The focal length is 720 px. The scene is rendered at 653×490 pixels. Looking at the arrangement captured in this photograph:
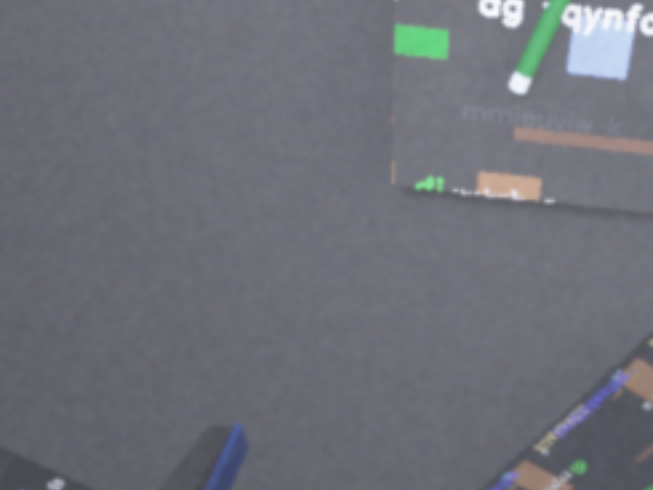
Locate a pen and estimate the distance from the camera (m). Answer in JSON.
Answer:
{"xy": [553, 11], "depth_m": 0.330}

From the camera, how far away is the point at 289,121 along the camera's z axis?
1.453 feet

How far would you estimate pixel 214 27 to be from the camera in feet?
1.39

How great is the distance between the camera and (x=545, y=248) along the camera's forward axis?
0.44 metres

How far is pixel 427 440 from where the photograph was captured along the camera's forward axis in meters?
0.56

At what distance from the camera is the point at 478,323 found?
0.49 m

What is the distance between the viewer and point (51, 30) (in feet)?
1.49

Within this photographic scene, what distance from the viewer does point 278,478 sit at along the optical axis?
2.038 feet
